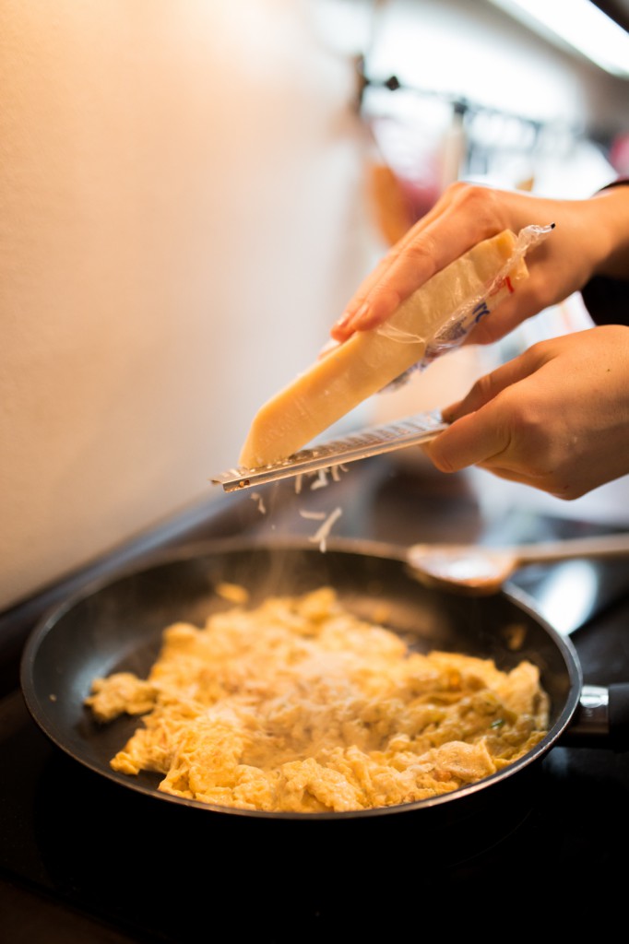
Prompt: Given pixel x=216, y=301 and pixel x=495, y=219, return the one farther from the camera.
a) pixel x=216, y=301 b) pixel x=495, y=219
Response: a) pixel x=216, y=301

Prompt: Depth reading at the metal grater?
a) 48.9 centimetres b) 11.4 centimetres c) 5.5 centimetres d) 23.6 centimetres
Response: a) 48.9 centimetres

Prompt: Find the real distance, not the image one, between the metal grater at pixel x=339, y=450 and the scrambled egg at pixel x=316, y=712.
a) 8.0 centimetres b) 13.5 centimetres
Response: b) 13.5 centimetres

